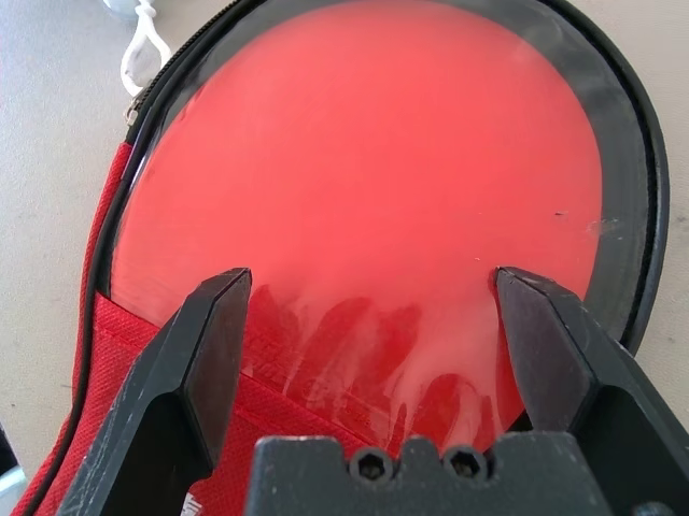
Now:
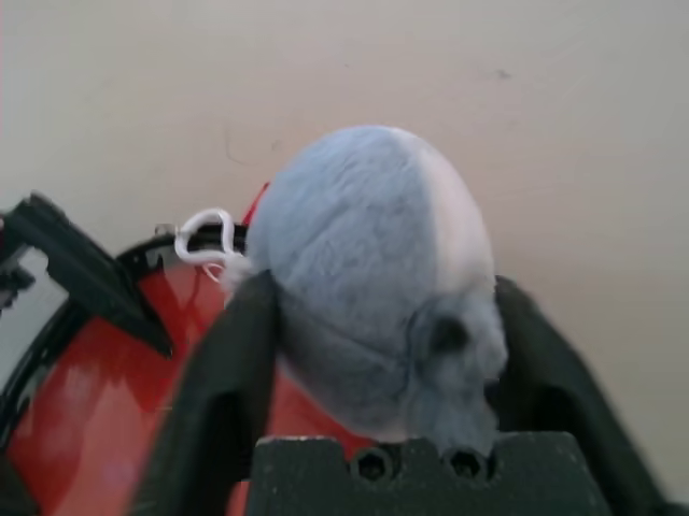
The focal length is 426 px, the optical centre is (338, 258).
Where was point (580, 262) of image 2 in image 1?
out of view
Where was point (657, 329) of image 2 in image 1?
out of view
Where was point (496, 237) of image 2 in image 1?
out of view
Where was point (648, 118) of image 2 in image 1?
out of view
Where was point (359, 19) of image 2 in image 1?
out of view
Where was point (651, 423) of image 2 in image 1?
out of view
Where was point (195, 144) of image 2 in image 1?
out of view
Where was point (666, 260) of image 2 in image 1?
out of view
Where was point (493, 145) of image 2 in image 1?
out of view
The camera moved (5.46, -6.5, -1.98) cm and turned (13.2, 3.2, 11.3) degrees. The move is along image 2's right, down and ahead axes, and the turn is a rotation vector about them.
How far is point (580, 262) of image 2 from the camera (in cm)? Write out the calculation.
Same point in image 1: out of view, so can't triangulate
Depth ≈ 16.1 cm
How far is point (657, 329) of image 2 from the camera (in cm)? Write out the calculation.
Same point in image 1: out of view, so can't triangulate
Depth ≈ 14.6 cm
